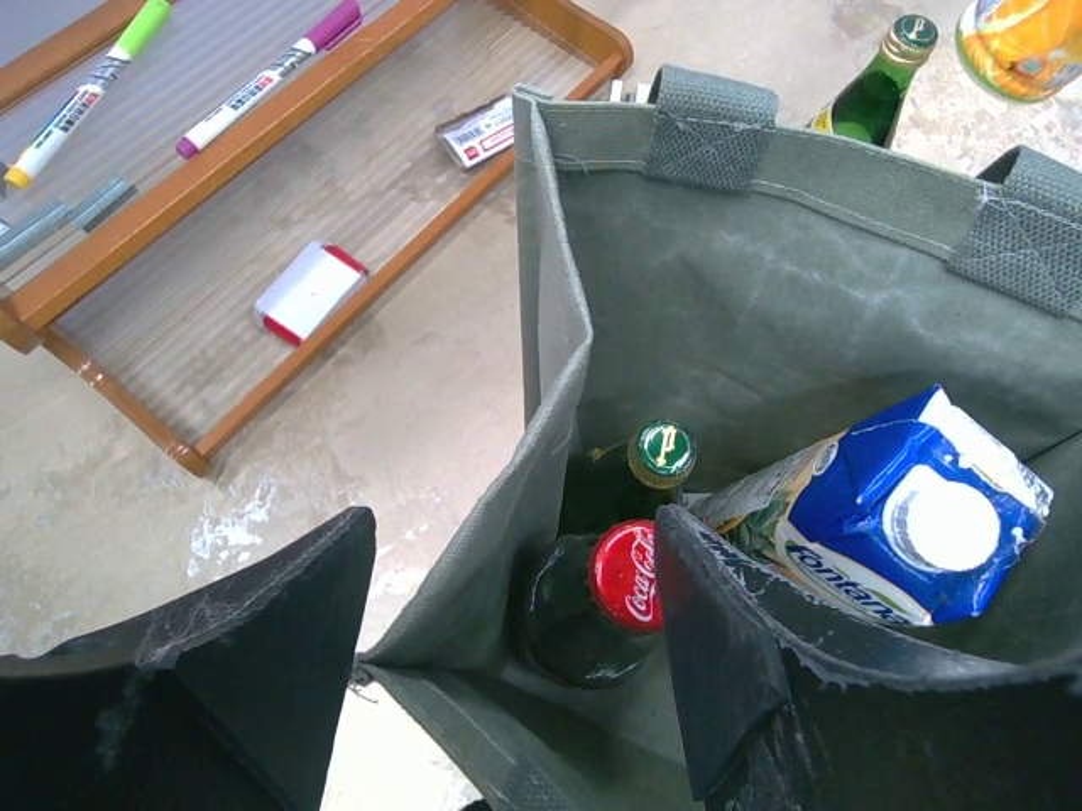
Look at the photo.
The green cap at column 663, row 451 measures 0.03 m across.
Of the two, the green cap at column 663, row 451 and the blue-topped juice carton, the farther is the green cap.
From where the picture was taken, the wooden tray is about 0.49 m away.
